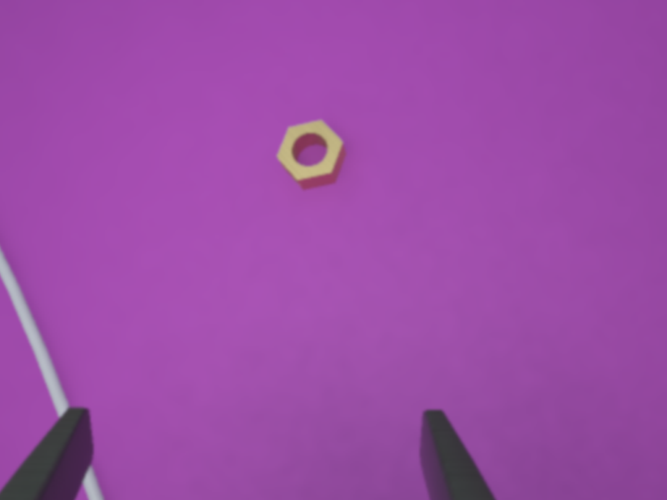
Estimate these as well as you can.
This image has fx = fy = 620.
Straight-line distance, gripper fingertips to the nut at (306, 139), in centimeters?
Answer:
21.4 centimeters
